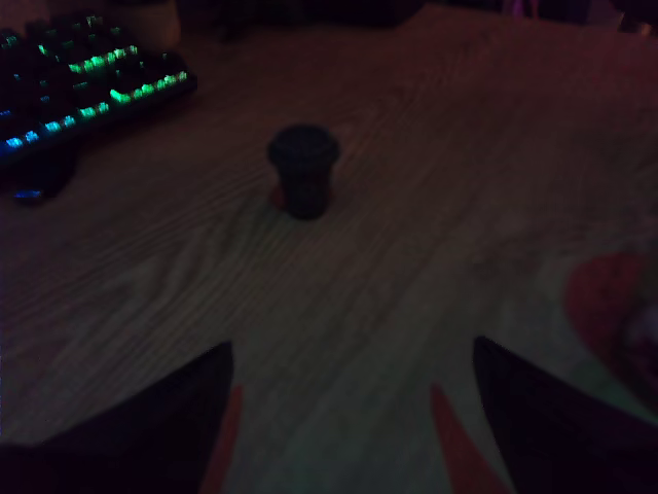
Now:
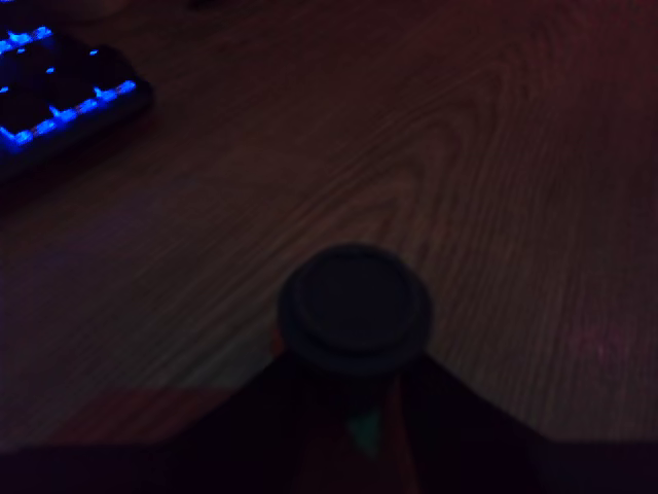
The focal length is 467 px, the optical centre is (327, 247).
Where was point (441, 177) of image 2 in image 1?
[370, 125]
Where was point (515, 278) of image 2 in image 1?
[400, 165]
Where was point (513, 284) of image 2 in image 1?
[398, 168]
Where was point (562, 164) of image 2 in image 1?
[450, 116]
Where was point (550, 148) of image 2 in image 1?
[445, 109]
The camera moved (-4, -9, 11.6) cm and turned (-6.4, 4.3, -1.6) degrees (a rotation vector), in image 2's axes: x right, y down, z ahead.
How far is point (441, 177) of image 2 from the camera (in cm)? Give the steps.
In image 1: (370, 125)
Lens distortion: small
With the camera's turn undone = (370, 125) rotated by (6.4, -4.3, 1.6) degrees = (340, 69)
Disparity in y = 69 - 177 = -108 px
Pixels from centre = 69 - 247 = -178 px
Depth = (focal length * move down - pixels from centre * move ahead) / disparity = (467 * (-9) - (-178) * 11.6) / (-108) = (-4203 - (-2064.8)) / (-108) = -2138.2 / (-108) = 19.8 cm
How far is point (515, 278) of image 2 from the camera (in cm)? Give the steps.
In image 1: (400, 165)
Lens distortion: small
With the camera's turn undone = (400, 165) rotated by (6.4, -4.3, 1.6) degrees = (369, 113)
Disparity in y = 113 - 278 = -165 px
Pixels from centre = 113 - 247 = -134 px
Depth = (focal length * move down - pixels from centre * move ahead) / disparity = (467 * (-9) - (-134) * 11.6) / (-165) = (-4203 - (-1554.4)) / (-165) = -2648.6 / (-165) = 16.1 cm
